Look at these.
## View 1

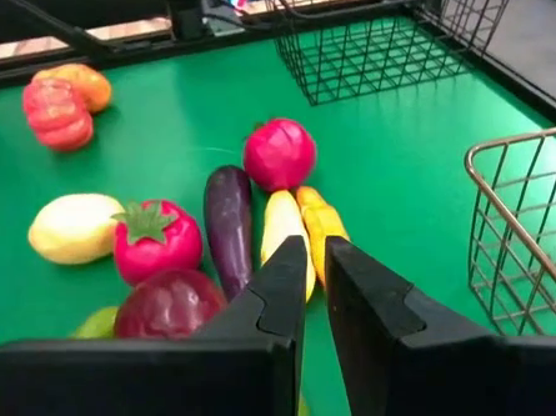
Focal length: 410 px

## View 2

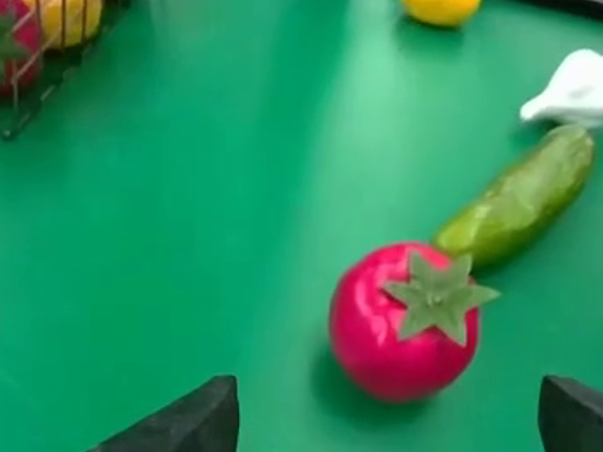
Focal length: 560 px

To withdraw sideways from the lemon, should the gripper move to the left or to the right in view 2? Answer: right
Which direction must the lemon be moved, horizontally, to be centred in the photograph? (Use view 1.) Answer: right
